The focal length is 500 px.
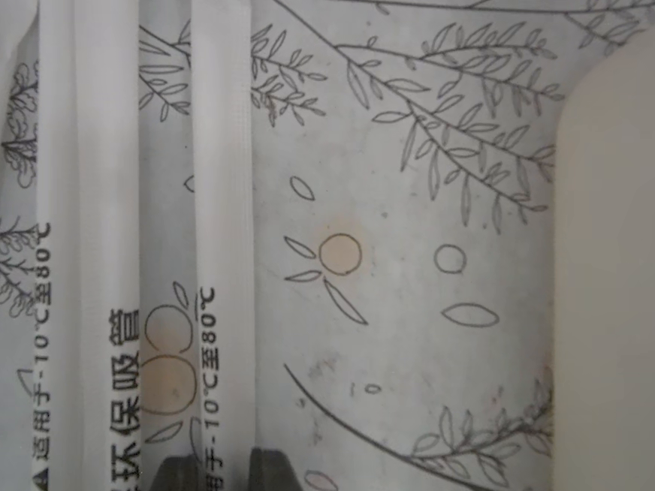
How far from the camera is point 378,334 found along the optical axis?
4.20 inches

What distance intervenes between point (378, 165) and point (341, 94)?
0.015m

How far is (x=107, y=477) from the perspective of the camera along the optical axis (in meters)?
0.093

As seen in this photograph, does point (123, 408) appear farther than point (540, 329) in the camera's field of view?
No

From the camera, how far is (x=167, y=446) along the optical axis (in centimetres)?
9.6

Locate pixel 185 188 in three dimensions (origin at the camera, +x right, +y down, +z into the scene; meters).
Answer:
(-0.028, -0.010, 0.095)

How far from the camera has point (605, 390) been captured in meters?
0.098

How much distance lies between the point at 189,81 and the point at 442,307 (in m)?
0.065

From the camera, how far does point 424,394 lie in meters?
0.109

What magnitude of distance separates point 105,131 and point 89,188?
11 mm

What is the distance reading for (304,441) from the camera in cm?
10.4

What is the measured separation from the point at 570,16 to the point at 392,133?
0.044m

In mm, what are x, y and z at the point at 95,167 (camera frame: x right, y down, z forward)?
(-44, -14, 90)

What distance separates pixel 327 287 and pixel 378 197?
0.065 feet

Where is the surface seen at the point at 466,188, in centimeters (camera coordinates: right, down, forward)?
(2.6, -1.1, 11.0)

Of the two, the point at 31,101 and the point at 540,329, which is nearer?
the point at 31,101

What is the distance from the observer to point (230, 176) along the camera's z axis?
3.83 inches

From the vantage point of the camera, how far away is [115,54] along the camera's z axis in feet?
0.294

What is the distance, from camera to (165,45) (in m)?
0.093

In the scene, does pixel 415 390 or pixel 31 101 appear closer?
pixel 31 101

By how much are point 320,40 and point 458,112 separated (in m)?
0.031
